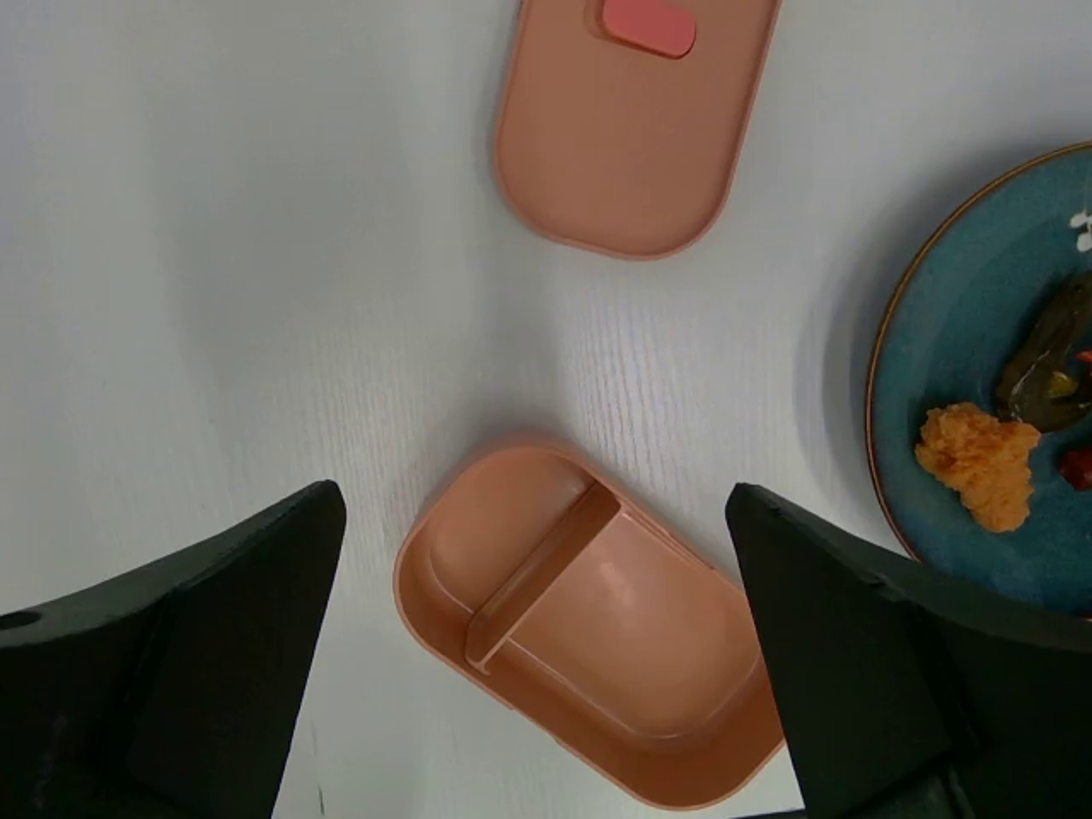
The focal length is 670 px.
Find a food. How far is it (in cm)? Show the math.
Position in the image: (976, 453)
Edges: (917, 445), (1029, 483)
Span in the image = √((1029 - 917)² + (483 - 445)²) = 118 px
True span ≈ 4.9 cm
Distance = focal length × true span / span in the image = 670 × 4.9 / 118 = 27.8 cm
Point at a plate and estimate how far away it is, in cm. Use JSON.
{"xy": [968, 299], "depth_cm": 29.4}
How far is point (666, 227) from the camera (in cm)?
28.6
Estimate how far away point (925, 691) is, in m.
0.076
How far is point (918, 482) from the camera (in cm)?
30.1
